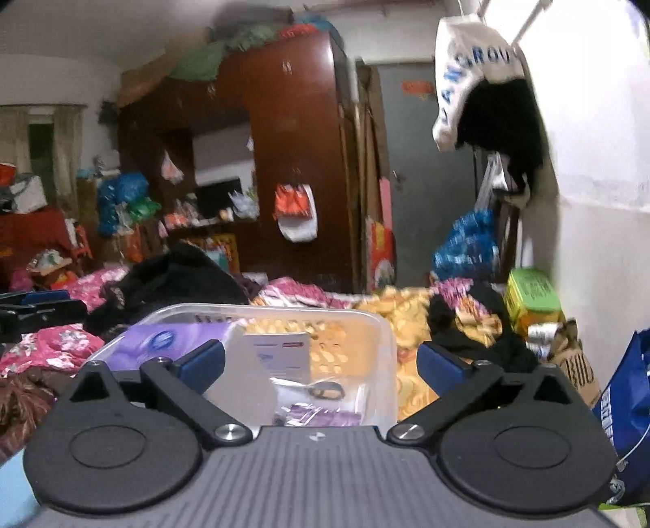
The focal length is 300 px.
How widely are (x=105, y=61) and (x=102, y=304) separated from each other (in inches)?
148.80

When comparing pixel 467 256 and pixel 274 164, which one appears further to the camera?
pixel 274 164

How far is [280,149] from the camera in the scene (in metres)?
2.37

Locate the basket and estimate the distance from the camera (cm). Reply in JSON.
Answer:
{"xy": [382, 325], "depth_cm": 29.1}

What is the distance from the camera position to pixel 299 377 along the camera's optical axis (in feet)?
1.03

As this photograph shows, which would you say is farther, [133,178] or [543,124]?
[133,178]

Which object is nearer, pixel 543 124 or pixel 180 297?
pixel 543 124

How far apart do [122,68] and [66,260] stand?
2.85 m

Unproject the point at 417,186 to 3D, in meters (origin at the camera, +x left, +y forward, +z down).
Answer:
(-0.808, 2.430, -0.737)

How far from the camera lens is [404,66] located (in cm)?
213.4

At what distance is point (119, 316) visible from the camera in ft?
3.54

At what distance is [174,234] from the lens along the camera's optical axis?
2.92 metres

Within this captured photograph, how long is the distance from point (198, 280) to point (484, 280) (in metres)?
1.38

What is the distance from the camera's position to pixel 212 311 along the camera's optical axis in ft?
1.19

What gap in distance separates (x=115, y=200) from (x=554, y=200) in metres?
3.60

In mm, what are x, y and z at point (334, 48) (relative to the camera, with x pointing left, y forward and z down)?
(-107, 2078, -1925)

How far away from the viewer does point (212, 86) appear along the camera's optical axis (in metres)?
2.34

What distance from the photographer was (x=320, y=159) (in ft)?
7.56
